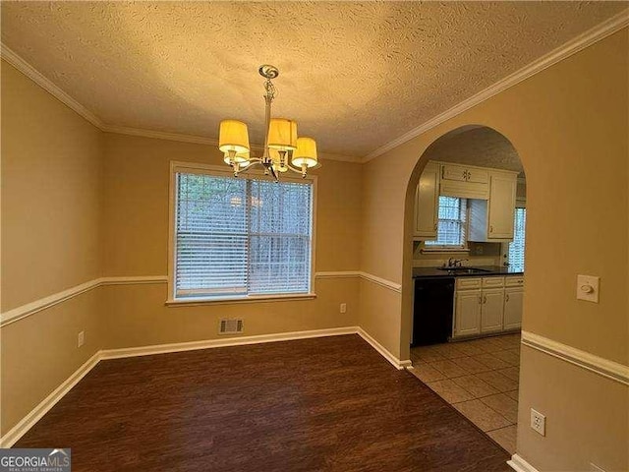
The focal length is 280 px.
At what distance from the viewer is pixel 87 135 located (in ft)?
8.56

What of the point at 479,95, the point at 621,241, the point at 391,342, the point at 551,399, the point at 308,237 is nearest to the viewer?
the point at 621,241

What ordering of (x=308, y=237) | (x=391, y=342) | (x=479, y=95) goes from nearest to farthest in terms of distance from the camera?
(x=479, y=95) → (x=391, y=342) → (x=308, y=237)

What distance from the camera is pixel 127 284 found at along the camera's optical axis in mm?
3041

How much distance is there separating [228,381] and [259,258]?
144 cm

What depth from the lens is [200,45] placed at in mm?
1582

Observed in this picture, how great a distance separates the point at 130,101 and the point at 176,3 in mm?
1394

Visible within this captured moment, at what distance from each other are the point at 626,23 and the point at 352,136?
6.67 ft

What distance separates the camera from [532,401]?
167 centimetres

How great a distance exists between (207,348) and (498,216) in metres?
4.50

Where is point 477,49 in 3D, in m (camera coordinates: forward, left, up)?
(1.56, -0.92, 1.05)

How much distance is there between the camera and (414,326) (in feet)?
11.4

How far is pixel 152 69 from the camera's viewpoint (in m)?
1.84

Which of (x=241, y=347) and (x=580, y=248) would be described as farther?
(x=241, y=347)

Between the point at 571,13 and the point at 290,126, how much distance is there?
142 cm

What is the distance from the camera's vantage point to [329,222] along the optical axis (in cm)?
377

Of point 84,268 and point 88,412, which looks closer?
point 88,412

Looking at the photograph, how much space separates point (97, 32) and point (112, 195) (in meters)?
1.87

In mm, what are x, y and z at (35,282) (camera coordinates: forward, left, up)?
(1958, 1978, -331)

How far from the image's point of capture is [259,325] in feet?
11.5

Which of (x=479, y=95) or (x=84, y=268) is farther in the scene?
(x=84, y=268)

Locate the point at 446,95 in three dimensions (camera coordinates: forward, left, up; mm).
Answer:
(2078, -996, 1055)

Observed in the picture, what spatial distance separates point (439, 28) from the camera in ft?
4.59
